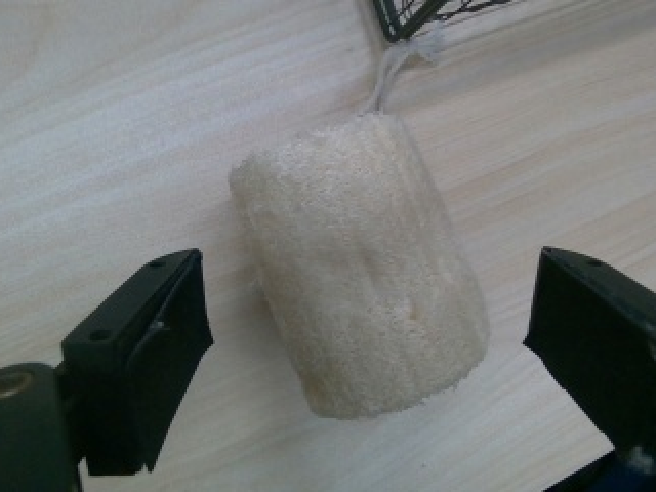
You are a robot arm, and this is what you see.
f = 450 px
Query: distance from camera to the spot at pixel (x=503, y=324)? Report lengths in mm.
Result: 195 millimeters.
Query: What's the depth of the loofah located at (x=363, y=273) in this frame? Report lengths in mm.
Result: 116 millimeters.
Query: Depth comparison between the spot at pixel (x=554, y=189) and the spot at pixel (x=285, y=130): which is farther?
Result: The spot at pixel (x=554, y=189).
